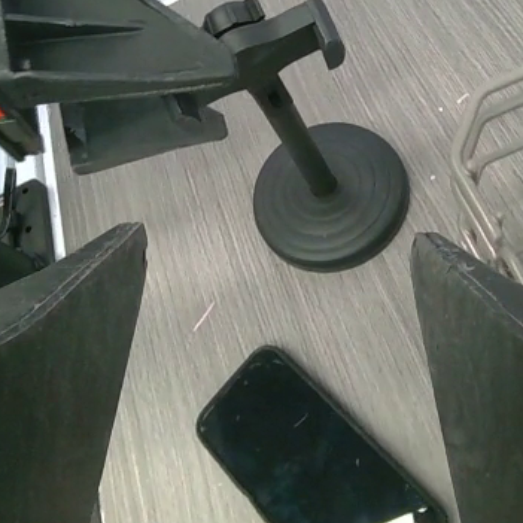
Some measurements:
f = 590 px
Question: In order to align with the phone, should the arm translate left or right?
Answer: Right

Question: need to line the fingers up with the stand near <333, 189>, which way, left or right?
Answer: Right

Question: I need the approach-axis distance from the fingertips to the stand near <333, 189>. (in metres) Round it.
Answer: 0.17 m

Question: I want to know how far the phone is from the camera. (in metres) Round it.
Answer: 0.33 m

